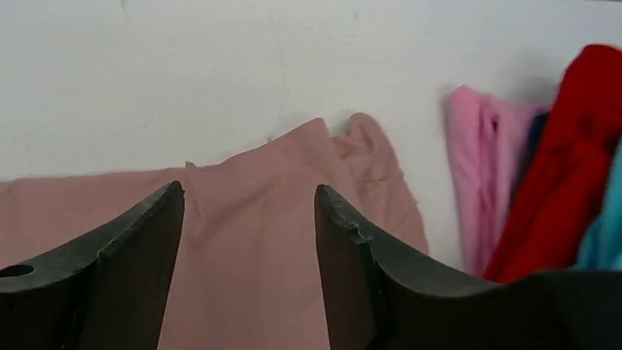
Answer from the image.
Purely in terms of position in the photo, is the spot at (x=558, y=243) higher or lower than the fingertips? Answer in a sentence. The spot at (x=558, y=243) is lower in the photo.
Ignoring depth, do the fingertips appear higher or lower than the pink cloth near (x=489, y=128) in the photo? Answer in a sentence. In the photo, the fingertips appear lower than the pink cloth near (x=489, y=128).
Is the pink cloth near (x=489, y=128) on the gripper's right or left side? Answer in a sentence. For alignment with the pink cloth near (x=489, y=128), the direction of travel is right.
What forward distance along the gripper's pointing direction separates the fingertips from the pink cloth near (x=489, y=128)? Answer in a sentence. Depth-wise, along the approach, the pink cloth near (x=489, y=128) lies in front of the fingers by 5.1in.
